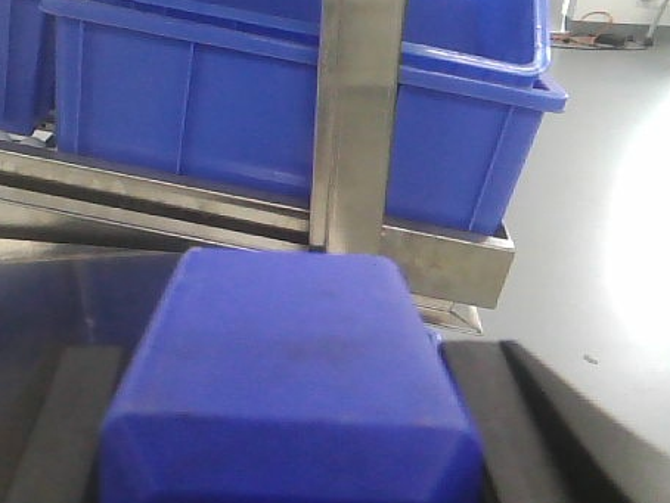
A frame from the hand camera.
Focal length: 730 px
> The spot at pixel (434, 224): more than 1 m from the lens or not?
no
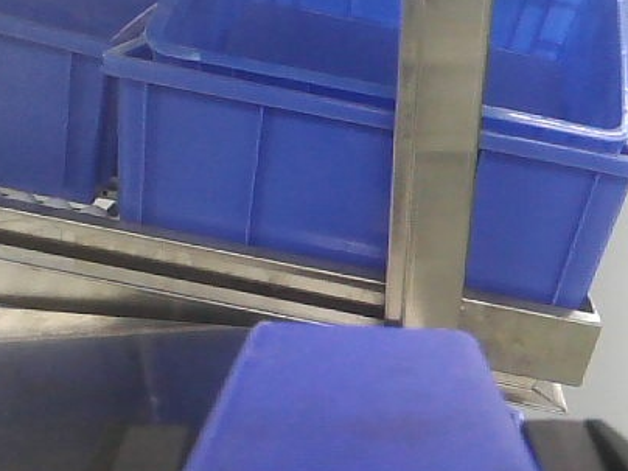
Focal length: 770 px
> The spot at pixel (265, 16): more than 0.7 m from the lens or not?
yes
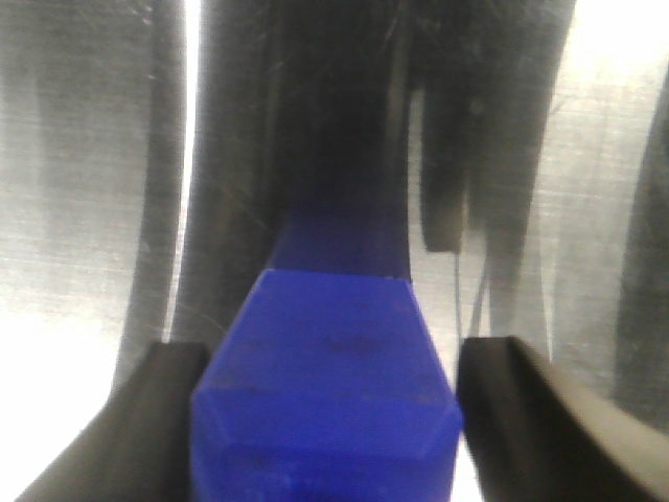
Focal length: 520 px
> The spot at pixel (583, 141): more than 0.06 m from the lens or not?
yes
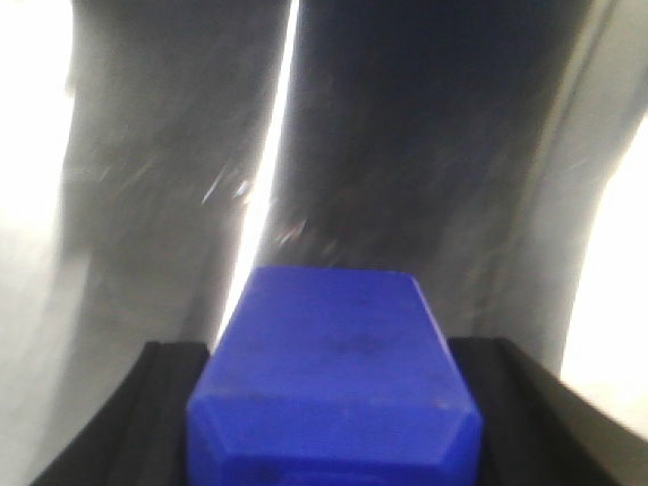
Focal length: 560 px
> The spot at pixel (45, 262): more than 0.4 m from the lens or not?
no
